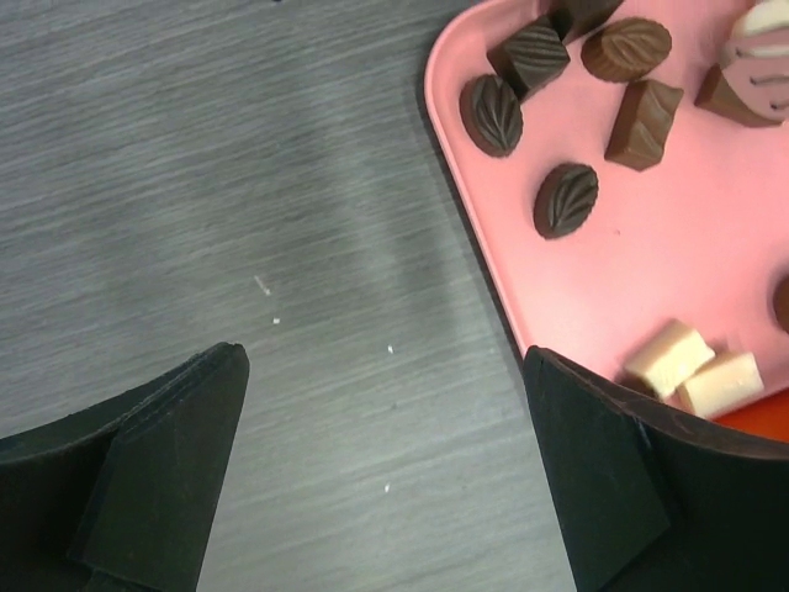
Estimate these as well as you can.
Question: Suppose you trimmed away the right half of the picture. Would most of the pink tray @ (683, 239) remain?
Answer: No

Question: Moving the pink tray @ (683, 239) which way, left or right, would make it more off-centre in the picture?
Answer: Right

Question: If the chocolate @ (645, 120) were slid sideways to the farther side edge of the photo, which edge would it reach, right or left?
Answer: Left

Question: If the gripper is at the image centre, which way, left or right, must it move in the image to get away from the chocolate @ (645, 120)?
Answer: Left

